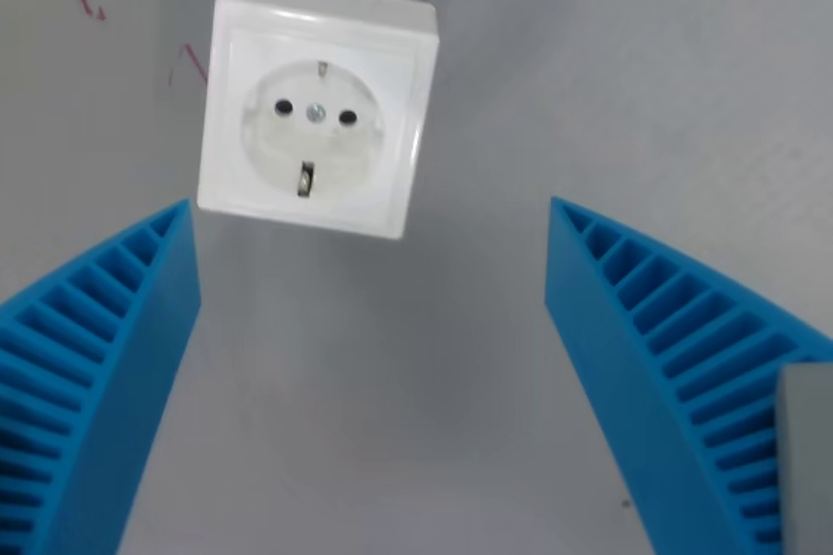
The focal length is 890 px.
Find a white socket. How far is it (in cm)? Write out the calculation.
Location: (322, 71)
Edge pixels: (209, 87), (422, 121)
Size in the image = sqrt((422 - 209)^2 + (121 - 87)^2) = 216 px
Real size: about 5.9 cm
Distance = focal length * real size / size in the image = 890 * 5.9 / 216 = 24.3 cm
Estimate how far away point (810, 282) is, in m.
0.319
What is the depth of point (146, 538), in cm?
36.3
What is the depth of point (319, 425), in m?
0.342
